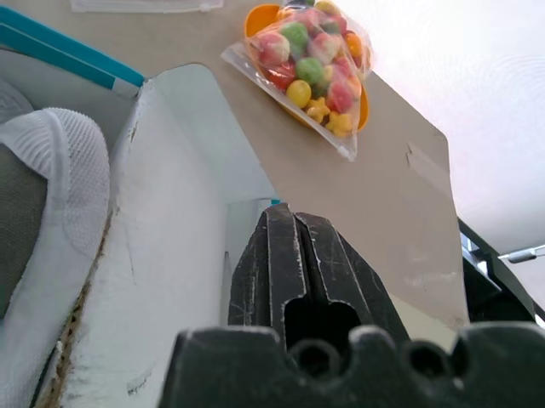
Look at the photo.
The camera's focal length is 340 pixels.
1. Please give distance of the spot at pixel column 238, row 295 from the spot at pixel column 308, row 94. Report lengths in centimetres. Round it. Write numbers in words.
thirty-one centimetres
2. Please give distance of the spot at pixel column 358, row 59 from the spot at pixel column 137, row 273. Report lengths in centimetres. Round it. Write numbers in words.
forty centimetres
3. Please give distance of the spot at pixel column 225, row 360 from the spot at pixel column 517, row 386. Report lengths in centimetres. Round it. Write numbers in words.
four centimetres
4. Estimate depth: the spot at pixel column 238, row 295. Report lengths in centimetres. Round it. Write numbers in words.
seven centimetres
